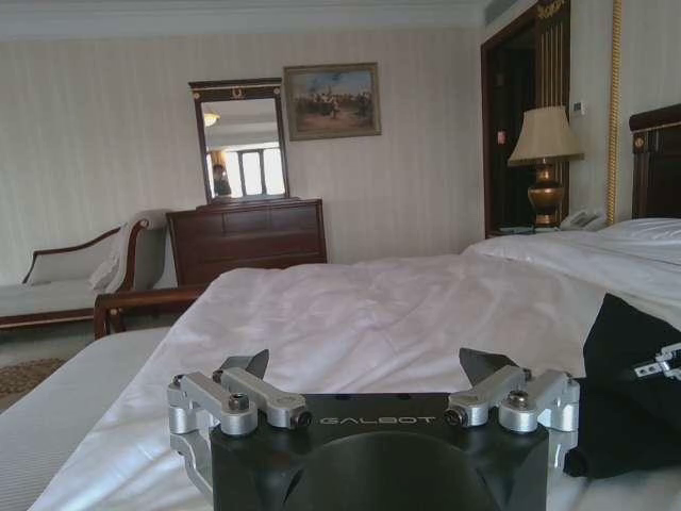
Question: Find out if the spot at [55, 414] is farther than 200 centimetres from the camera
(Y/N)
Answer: N.

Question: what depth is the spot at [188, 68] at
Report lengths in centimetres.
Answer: 340.2 centimetres.

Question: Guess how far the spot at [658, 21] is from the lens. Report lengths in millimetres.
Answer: 2018 millimetres from the camera.

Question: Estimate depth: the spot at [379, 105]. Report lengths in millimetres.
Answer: The spot at [379, 105] sits about 3682 millimetres away.

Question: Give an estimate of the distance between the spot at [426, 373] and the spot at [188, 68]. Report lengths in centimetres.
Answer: roughly 351.4 centimetres

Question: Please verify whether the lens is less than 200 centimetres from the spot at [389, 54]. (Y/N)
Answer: N.

